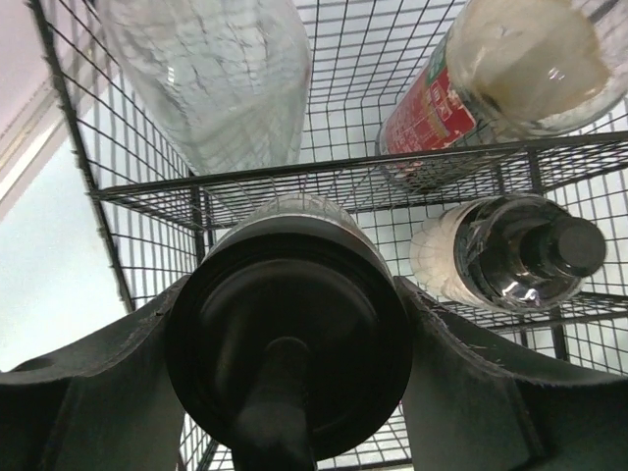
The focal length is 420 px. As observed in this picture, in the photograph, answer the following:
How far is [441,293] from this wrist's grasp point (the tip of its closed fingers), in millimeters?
162

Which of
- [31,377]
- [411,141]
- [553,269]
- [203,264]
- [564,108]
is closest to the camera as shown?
[31,377]

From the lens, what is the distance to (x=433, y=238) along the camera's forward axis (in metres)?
0.265

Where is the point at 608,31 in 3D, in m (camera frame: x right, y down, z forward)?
(0.100, -0.069, 0.146)

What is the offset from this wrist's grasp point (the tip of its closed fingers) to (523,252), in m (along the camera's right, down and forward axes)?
(0.099, -0.012, 0.040)

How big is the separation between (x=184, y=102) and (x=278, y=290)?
6.0 centimetres

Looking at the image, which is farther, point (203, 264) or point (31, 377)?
point (203, 264)

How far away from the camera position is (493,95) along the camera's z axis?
0.503 feet

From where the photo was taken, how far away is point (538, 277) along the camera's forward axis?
19.2 centimetres

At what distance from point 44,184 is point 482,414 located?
1.227ft

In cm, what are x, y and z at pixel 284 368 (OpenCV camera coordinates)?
(-0.7, 3.0, 9.6)

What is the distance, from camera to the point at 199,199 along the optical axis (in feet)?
0.977

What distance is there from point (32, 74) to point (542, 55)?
15.42 inches

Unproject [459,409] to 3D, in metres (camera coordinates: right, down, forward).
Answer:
(0.028, 0.034, 0.083)

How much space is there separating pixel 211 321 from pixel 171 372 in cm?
1.6

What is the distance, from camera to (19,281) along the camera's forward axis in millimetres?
333

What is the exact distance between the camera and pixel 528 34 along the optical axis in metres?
0.145

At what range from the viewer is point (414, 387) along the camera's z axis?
0.115 m

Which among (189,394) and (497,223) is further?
(497,223)

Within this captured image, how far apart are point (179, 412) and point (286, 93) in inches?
3.87

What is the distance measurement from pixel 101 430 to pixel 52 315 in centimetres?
31.9

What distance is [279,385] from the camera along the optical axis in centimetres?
8.6

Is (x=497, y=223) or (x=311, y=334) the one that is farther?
(x=497, y=223)

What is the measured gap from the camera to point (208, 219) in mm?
312

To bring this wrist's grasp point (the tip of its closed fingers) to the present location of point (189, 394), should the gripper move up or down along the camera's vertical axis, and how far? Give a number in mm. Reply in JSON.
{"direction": "down", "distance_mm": 23}

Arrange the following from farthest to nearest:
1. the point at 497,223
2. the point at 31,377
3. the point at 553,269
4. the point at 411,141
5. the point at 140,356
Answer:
the point at 411,141 > the point at 497,223 > the point at 553,269 > the point at 140,356 > the point at 31,377

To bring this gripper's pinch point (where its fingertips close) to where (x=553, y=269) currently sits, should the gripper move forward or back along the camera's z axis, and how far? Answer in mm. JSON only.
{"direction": "forward", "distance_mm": 30}
